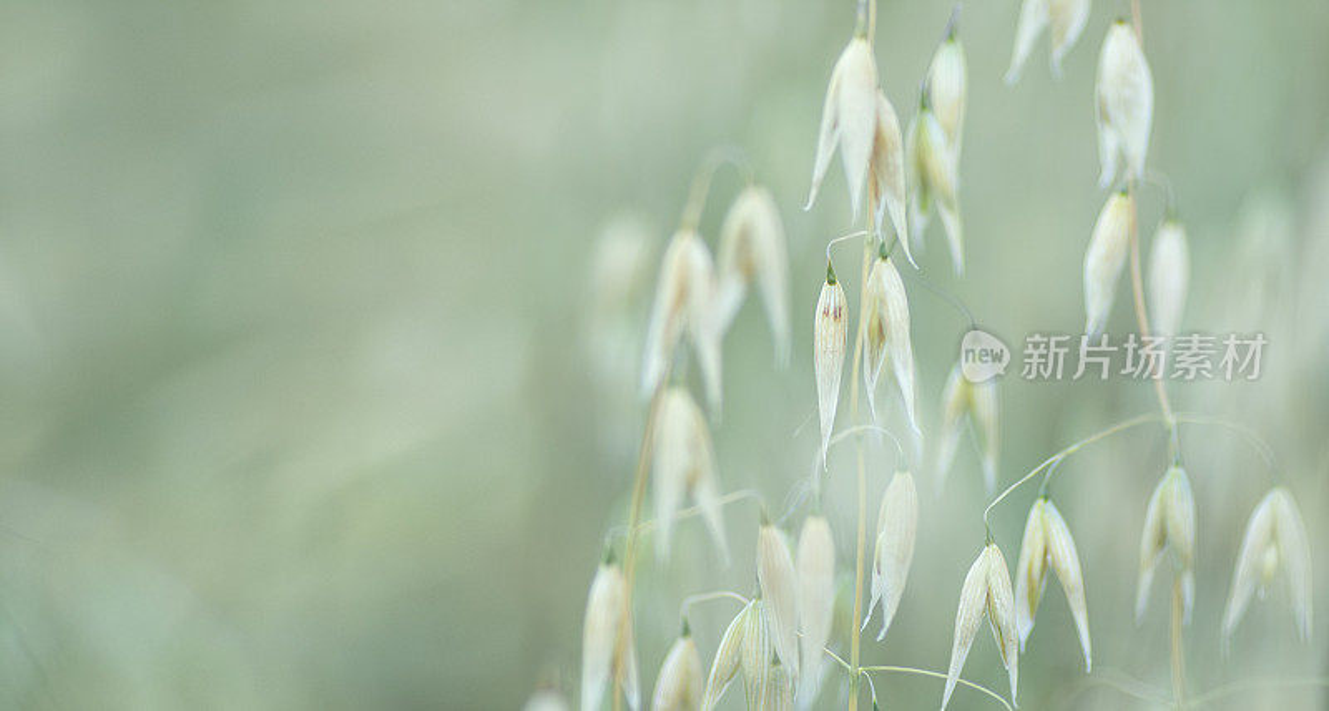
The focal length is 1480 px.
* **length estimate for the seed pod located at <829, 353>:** 2.4 centimetres
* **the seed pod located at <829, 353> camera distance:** 17.6 centimetres
